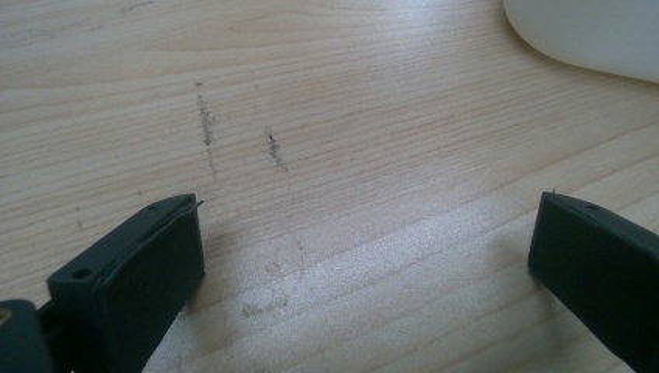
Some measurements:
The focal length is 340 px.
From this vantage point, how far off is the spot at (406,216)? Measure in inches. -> Approximately 4.1 inches.
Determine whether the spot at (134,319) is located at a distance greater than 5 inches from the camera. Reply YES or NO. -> NO.
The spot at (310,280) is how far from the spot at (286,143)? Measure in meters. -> The distance is about 0.047 meters.
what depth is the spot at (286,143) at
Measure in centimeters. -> It's 11.6 centimeters away.
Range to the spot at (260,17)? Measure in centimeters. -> Estimated at 14.4 centimeters.
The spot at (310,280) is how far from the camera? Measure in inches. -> Around 3.8 inches.
